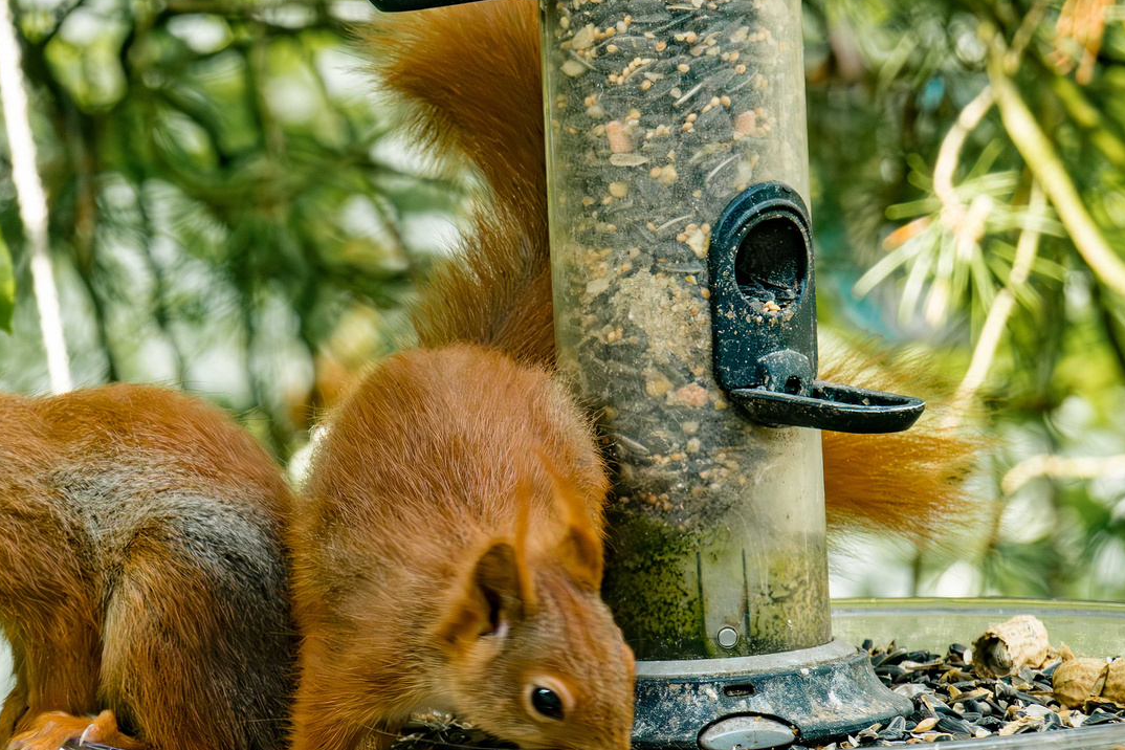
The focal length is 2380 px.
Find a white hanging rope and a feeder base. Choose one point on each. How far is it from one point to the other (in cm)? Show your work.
White hanging rope: pixel (24, 157), depth ≈ 83.6 cm
Feeder base: pixel (756, 701), depth ≈ 66.8 cm
Offset across the image ≈ 28.7 cm
Depth offset = 83.6 - 66.8 = 16.8 cm
Straight-line distance = √(offset across the image² + depth offset²) = √(28.7² + 16.8²) = 33.3 cm
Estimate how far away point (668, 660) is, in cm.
69.1
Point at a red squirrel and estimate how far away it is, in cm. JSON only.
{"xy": [504, 448], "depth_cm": 65.7}
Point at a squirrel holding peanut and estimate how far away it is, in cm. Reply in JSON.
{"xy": [217, 522], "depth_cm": 68.8}
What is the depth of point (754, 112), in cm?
70.5
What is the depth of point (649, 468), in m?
0.703
